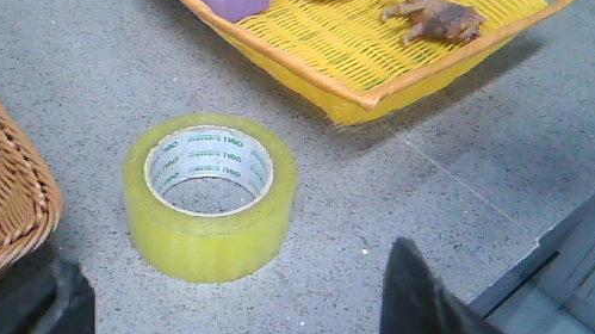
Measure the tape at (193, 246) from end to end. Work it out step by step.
Real span ≈ 11.7 cm
Opposite edges: (200, 280), (215, 114)
Span in the image = √((215 − 200)² + (280 − 114)²) = 167 px
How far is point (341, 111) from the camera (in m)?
0.428
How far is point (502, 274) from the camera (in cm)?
38.7
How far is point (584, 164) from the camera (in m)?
0.468
